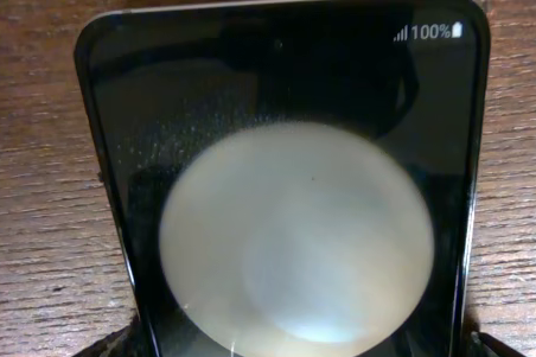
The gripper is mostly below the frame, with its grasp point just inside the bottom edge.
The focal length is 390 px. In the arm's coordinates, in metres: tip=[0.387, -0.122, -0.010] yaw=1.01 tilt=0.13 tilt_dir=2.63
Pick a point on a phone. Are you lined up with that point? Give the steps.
Phone: pixel (199, 71)
Where the gripper would land: (309, 350)
Offset right in the image ≈ -0.022 m
Offset up in the image ≈ 0.064 m
Image right, in the arm's axes = (cos(yaw), sin(yaw)) = (cos(1.01), sin(1.01)) = (0.532, 0.847)
Image up, in the arm's axes = (-sin(yaw), cos(yaw)) = (-0.847, 0.532)
Move = offset right × image right + offset up × image up = -0.022 × (0.532, 0.847) + 0.064 × (-0.847, 0.532) = (-0.066, 0.015) m
Target = tip + move = (0.387, -0.122) + (-0.066, 0.015) = (0.321, -0.107) m
Length of the move = √((-0.066)² + 0.015²) = 0.068 m
Lined up (within 0.02 m)? 0.068 ≥ 0.02, so no
